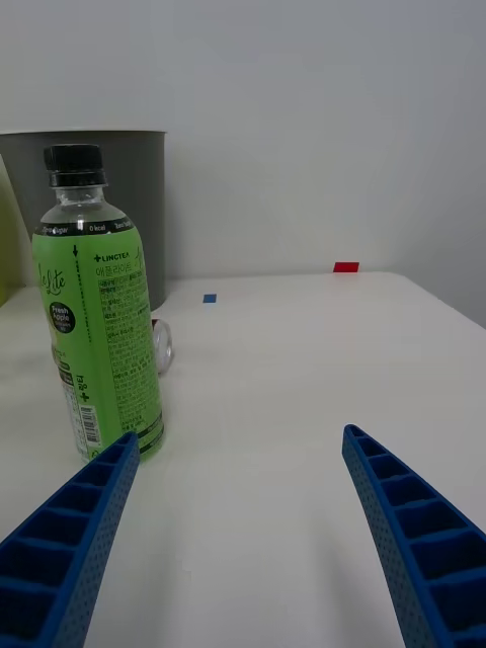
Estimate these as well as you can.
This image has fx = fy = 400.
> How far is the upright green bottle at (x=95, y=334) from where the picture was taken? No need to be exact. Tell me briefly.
About 23 cm from the camera.
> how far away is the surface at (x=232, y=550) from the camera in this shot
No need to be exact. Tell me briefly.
Approximately 22 cm.
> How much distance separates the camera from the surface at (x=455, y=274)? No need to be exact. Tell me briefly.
73 cm or so.
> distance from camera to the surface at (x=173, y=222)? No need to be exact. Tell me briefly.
65 cm, roughly.
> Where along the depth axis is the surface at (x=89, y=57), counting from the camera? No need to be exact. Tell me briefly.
About 53 cm from the camera.
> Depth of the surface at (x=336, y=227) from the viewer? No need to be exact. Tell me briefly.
About 67 cm.
